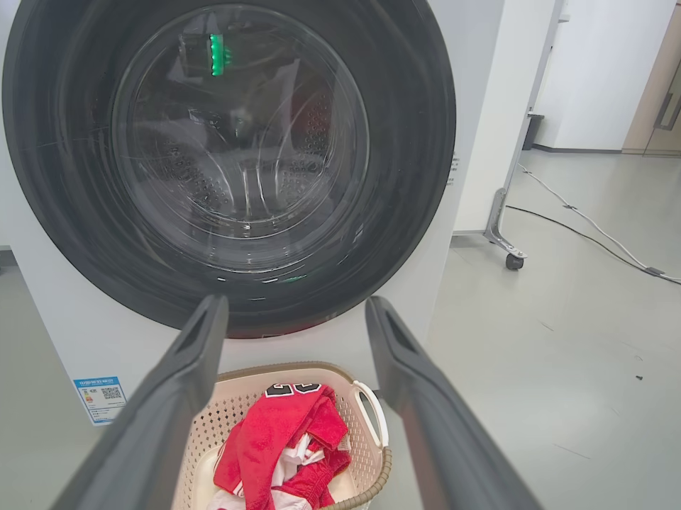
How far is point x=141, y=252 from me, looking through this camera in centimetres? Return JSON.
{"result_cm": 40.4}

Straight-line distance, point x=571, y=166 to point x=141, y=252 in centimetres? Return JSON.
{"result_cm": 306.8}

please estimate depth for point x=338, y=59
Use centimetres. Return JSON.
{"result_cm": 37.4}

So how far away from us is point x=622, y=67 in this picture in centimetres? Return JSON.
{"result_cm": 287.6}

Tell me how far into the scene point x=571, y=166 sits, measured from the camera. Use centimetres. Return JSON.
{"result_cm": 269.6}

Give me the range from the camera to point x=598, y=348. Use centimetres. Return JSON.
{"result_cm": 86.9}

Please compute the straight-line distance between point x=598, y=348 and point x=589, y=108. Use centimetres. Return JSON.
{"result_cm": 297.8}

Camera-to-point x=589, y=108 range in centimetres? Return JSON.
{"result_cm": 302.8}

